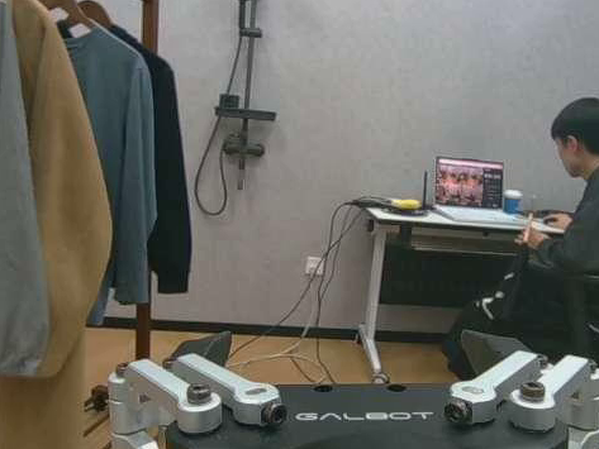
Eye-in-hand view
More than 4.4 m between the camera and the spot at (359, 149)? (Y/N)
N

What's the distance from my viewpoint to the spot at (331, 257)?
2.18 m

I want to know how far the spot at (513, 1) is from the camera.
2.00 m

Less than 3 m between the lens and the spot at (294, 311)? (Y/N)
Y

What's the as-the-crow-flies distance from the spot at (331, 257) to the spot at (143, 238)?
1.34 m

